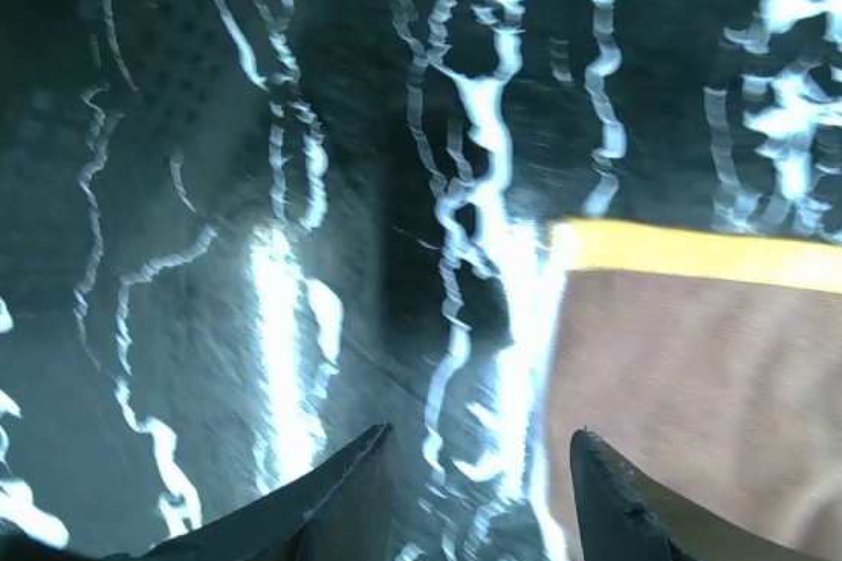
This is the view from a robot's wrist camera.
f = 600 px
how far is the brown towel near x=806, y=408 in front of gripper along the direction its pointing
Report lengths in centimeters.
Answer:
Around 5.5 centimeters
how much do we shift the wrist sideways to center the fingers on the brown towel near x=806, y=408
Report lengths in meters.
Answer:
0.123 meters right
